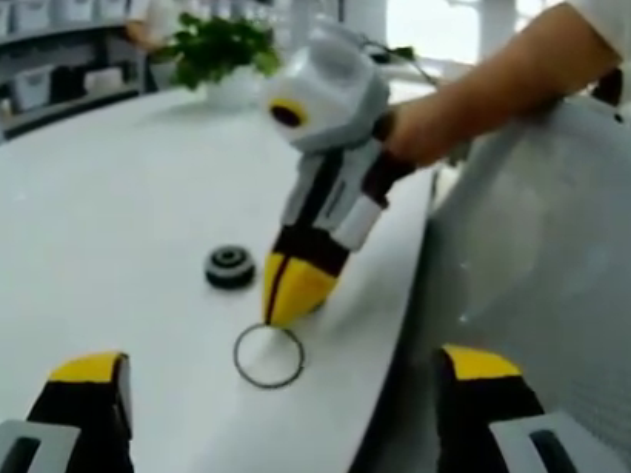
Operator: From the camera, how far is the spot at x=117, y=387?
Robot: 0.077 m
Operator: I need the actual distance from the spot at x=322, y=330 to the spot at x=163, y=467, not the on-screen one.
Robot: 0.145 m
Operator: What's the camera depth reading for the spot at x=551, y=153?
Robot: 0.219 m
Operator: How much distance separates the camera from the spot at x=59, y=161?
Robot: 0.514 m
Operator: how about the spot at x=42, y=282, is it farther than 0.1 m from the camera
True or false?
Robot: true
Operator: Where along the depth axis is the spot at x=163, y=467, counting from the camera?
Robot: 0.133 m
